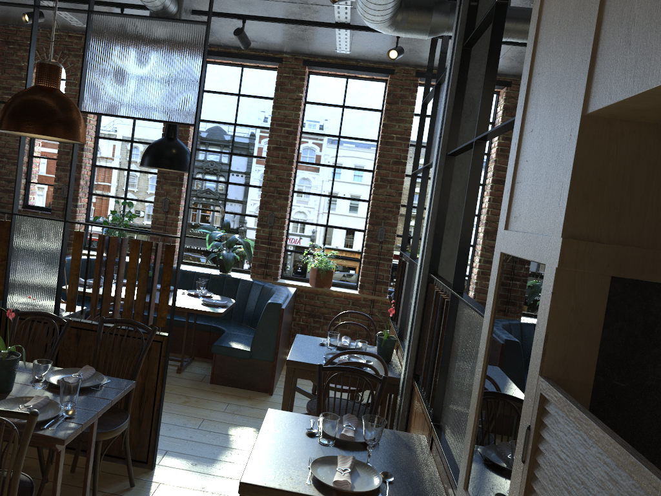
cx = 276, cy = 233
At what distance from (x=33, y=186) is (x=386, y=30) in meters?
4.82

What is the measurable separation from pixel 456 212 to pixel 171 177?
398cm

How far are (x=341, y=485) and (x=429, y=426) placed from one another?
0.74m

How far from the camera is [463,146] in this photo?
268cm

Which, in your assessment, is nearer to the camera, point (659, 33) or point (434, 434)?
point (659, 33)

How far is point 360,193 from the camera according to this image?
6.48 metres

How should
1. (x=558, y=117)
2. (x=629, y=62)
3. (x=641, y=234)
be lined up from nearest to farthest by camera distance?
(x=629, y=62), (x=641, y=234), (x=558, y=117)

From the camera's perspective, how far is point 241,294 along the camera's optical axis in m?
6.15

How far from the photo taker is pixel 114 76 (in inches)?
134

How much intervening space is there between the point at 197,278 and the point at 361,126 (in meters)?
2.51

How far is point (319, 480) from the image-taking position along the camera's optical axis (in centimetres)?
203

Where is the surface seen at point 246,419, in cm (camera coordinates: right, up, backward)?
(-23, -144, -442)

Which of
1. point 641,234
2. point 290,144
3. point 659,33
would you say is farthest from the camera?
point 290,144

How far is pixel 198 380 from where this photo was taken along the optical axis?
5166mm

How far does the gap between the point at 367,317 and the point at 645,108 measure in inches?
135

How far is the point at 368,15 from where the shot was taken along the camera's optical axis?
136 inches

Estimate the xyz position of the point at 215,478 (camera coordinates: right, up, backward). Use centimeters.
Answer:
(-37, -148, -345)

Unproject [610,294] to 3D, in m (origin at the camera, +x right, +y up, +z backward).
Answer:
(0.77, -0.14, -1.30)

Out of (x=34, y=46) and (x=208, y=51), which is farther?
(x=208, y=51)

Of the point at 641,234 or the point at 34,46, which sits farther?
the point at 34,46

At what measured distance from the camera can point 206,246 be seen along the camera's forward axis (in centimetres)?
672

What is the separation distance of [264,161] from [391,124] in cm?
149

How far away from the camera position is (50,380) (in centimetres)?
268
